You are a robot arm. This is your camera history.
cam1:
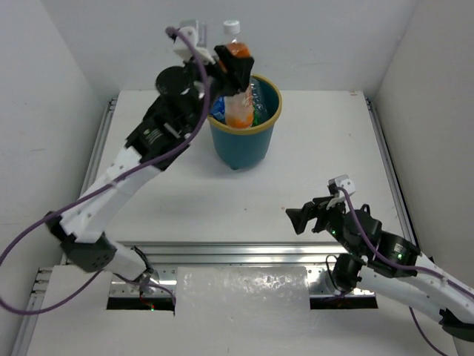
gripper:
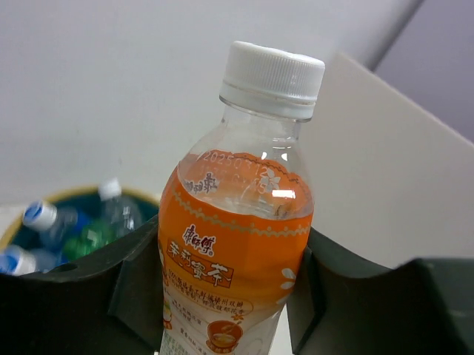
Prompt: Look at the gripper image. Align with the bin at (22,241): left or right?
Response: left

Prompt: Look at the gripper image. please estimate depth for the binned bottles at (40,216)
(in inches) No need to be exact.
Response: 14 in

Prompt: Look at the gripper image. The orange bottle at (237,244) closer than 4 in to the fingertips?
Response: yep

